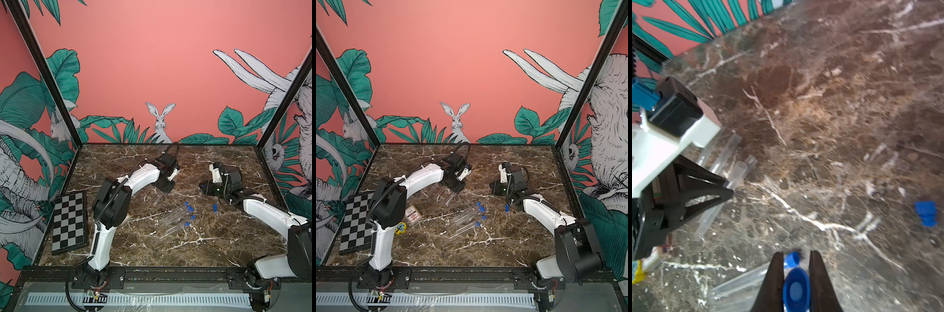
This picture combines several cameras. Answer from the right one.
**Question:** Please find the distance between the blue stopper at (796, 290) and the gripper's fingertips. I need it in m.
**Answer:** 0.020 m

